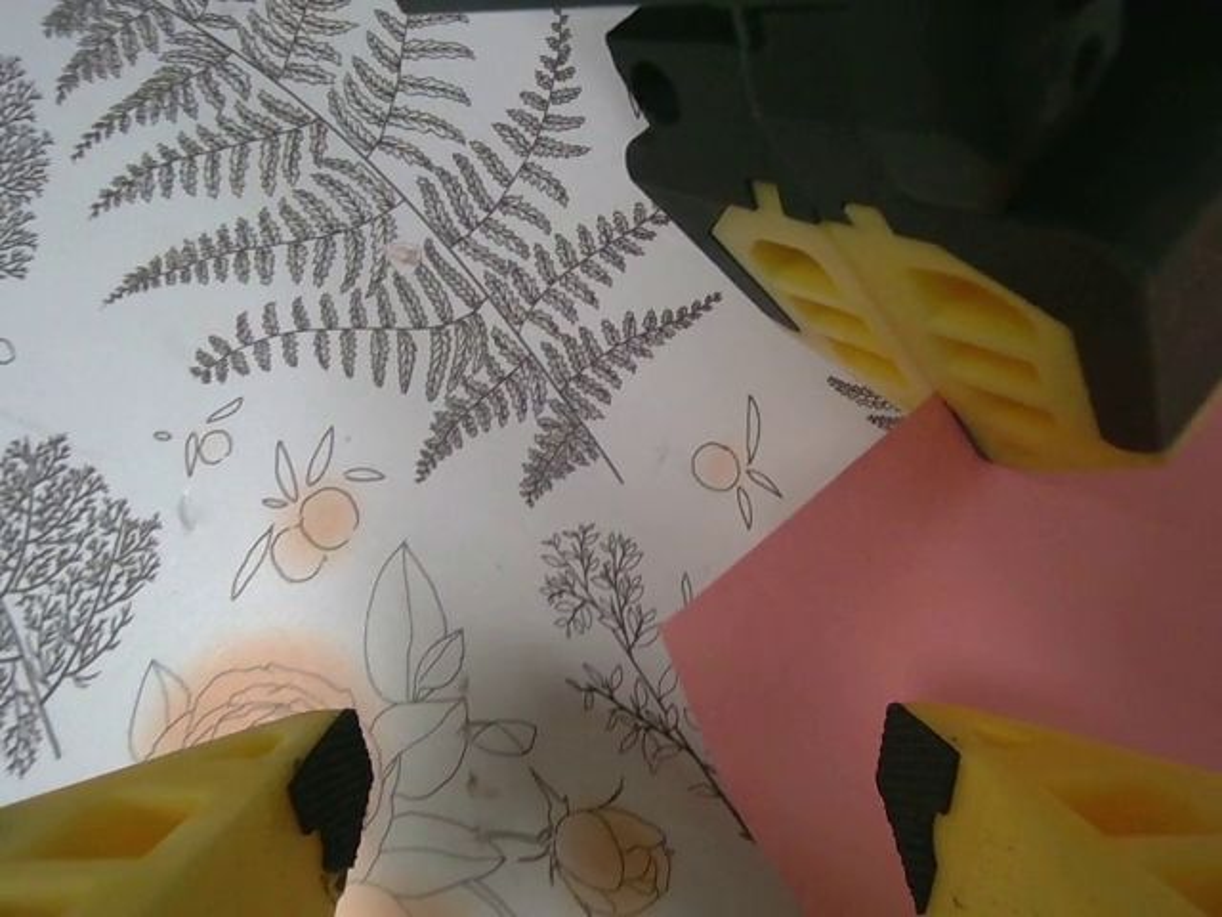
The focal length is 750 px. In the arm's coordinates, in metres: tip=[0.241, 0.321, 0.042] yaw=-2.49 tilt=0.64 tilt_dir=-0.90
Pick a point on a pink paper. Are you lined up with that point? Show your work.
Pink paper: at (1054, 600)
Where the gripper would land if it went straight down: (627, 712)
Offset right in the picture ≈ 0.071 m
Offset up in the picture ≈ 0.017 m
Picture right, in the arm's axes = (cos(yaw), sin(yaw)) = (cos(-2.49), sin(-2.49)) = (-0.795, -0.606)
Picture up, in the arm's axes = (-sin(yaw), cos(yaw)) = (0.606, -0.795)
Move = offset right * picture right + offset up * picture up = 0.071 * (-0.795, -0.606) + 0.017 * (0.606, -0.795) = (-0.046, -0.057) m
Target = tip + move = (0.241, 0.321) + (-0.046, -0.057) = (0.195, 0.264) m
Distance to move = sqrt((-0.046)^2 + (-0.057)^2) = 0.073 m
Lined up (within 0.02 m)? 0.073 >= 0.02, so no
